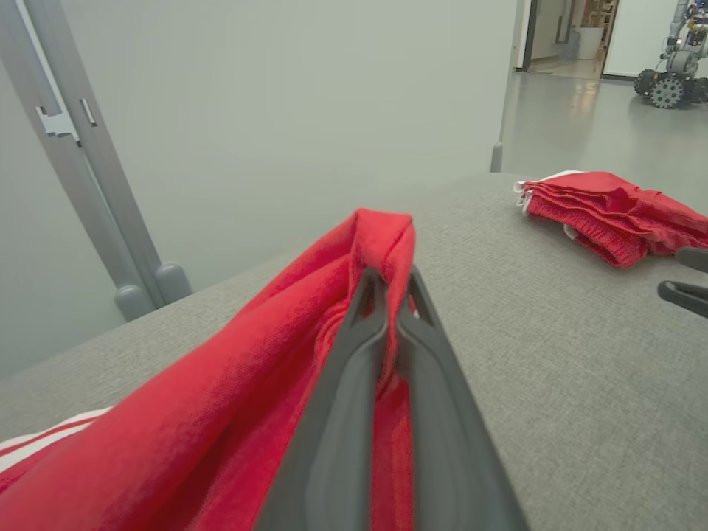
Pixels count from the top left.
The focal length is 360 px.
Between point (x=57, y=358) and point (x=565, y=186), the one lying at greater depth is point (x=565, y=186).
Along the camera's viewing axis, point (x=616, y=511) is 15.6 cm out.
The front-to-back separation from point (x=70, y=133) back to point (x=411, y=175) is 43.7 cm.
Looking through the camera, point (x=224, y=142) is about 58.6 cm away.
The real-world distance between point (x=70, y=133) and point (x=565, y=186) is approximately 58.3 cm.
